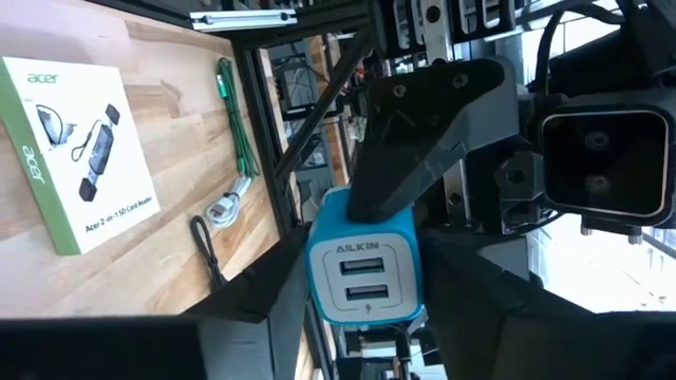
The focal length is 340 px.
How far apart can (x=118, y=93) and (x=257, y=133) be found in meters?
0.303

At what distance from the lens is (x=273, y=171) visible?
1.884ft

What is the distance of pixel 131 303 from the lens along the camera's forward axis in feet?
0.847

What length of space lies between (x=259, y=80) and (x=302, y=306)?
534 millimetres

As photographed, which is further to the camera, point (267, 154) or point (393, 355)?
point (393, 355)

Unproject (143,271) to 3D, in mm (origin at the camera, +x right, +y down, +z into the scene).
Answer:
(-155, 69, 274)

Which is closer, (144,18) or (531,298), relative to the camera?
(531,298)

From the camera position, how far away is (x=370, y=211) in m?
0.094

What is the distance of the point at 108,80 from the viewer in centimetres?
24.6

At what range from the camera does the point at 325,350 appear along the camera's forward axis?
72.8 cm

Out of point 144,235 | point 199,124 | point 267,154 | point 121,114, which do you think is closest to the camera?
point 121,114

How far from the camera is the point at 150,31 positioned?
0.329 metres

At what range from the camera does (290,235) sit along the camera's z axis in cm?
9.8

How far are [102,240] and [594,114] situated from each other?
278 mm

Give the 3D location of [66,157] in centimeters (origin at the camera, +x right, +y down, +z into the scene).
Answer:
(-16.3, -1.7, 20.5)

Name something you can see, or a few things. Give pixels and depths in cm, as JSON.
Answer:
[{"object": "white Acer box", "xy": [79, 149], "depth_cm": 21.5}]

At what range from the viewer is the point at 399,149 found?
0.379 ft

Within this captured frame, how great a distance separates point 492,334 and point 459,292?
0.49 inches
